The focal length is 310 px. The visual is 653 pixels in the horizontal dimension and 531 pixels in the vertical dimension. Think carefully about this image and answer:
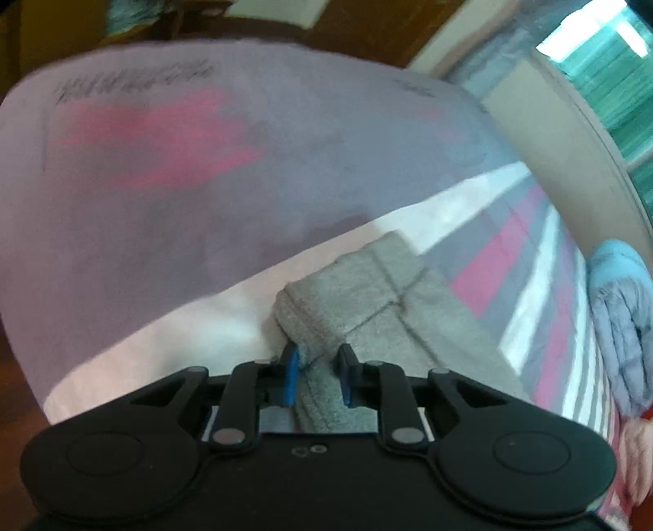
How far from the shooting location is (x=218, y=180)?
0.23m

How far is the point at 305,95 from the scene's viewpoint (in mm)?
352

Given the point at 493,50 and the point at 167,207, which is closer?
the point at 167,207

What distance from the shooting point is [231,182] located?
232mm

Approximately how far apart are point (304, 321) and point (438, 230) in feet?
0.84

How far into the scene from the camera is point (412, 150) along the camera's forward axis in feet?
1.39

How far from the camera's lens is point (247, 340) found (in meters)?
0.19

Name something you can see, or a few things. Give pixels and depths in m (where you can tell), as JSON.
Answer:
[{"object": "grey pants", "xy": [367, 311]}, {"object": "bedding", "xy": [184, 339], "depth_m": 0.167}]

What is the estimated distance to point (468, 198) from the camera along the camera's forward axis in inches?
17.71

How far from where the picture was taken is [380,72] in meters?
0.56

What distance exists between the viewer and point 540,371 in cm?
35.8

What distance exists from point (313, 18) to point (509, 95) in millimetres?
1535

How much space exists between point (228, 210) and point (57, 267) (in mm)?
133

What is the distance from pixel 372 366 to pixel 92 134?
0.27m

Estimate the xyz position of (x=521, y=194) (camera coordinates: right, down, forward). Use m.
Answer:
(0.568, -0.238, 0.683)

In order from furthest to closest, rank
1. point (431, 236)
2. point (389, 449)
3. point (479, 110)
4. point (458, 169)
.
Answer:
point (479, 110) → point (458, 169) → point (431, 236) → point (389, 449)

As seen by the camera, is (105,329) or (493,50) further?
(493,50)

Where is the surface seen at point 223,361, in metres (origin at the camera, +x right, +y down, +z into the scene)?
(-0.056, 0.049, 0.173)
